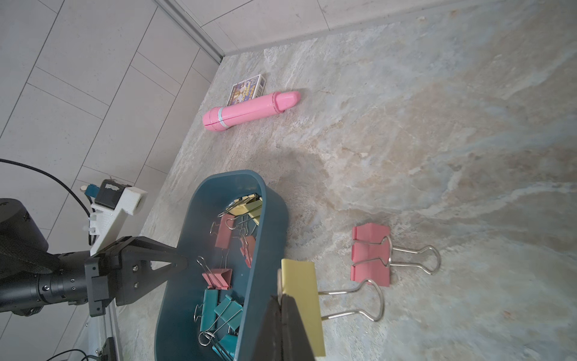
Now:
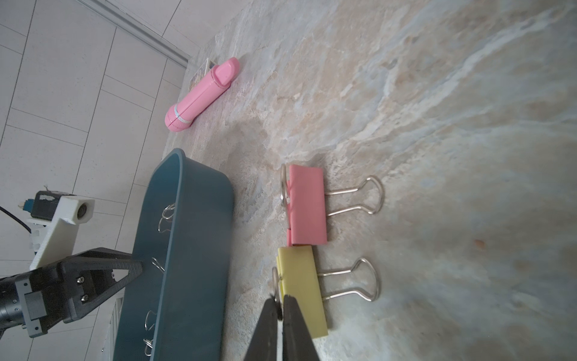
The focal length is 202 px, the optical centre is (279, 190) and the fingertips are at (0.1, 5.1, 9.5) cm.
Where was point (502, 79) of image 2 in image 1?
[536, 214]
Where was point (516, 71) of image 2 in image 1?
[545, 213]
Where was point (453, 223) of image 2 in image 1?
[491, 296]
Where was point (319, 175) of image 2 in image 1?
[387, 232]
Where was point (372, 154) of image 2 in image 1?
[433, 230]
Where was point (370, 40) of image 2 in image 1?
[440, 140]
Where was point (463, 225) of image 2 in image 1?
[497, 299]
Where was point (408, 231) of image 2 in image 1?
[457, 293]
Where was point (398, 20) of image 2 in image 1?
[465, 136]
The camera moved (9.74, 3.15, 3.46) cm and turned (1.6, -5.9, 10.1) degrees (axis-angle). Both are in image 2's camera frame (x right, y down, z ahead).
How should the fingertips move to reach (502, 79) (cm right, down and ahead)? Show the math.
In image 1: (536, 214)
Lens distortion: small
Without the rotation = (536, 214) rotated by (-1.6, 5.9, -10.1) degrees = (600, 169)
Shift in x = 600 - 502 = 98 px
Pixels from centre = 600 - 279 = 321 px
Depth = (focal length * move right - pixels from centre * move ahead) / shift = (202 * 9.74 - 321 * 3.46) / 98 = (1967.48 - 1110.66) / 98 = 856.82 / 98 = 8.7 cm
Right of the camera: about 9.6 cm
Down from the camera: about -4.5 cm
Offset = (right, down, depth) - fingertips = (9.6, -4.5, 8.7) - (0.1, 5.1, 9.5) = (9.5, -9.6, -0.8) cm
Between the fingers? no
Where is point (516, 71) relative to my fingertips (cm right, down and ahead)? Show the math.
In image 1: (545, 213)
Lens distortion: small
Without the rotation = (545, 213) rotated by (-1.6, 5.9, -10.1) degrees = (612, 166)
Shift in x = 612 - 516 = 96 px
Pixels from centre = 612 - 279 = 333 px
Depth = (focal length * move right - pixels from centre * move ahead) / shift = (202 * 9.74 - 333 * 3.46) / 96 = (1967.48 - 1152.18) / 96 = 815.3 / 96 = 8.5 cm
Right of the camera: about 10.0 cm
Down from the camera: about -4.7 cm
Offset = (right, down, depth) - fingertips = (10.0, -4.7, 8.5) - (0.1, 5.1, 9.5) = (9.9, -9.8, -1.0) cm
Between the fingers? no
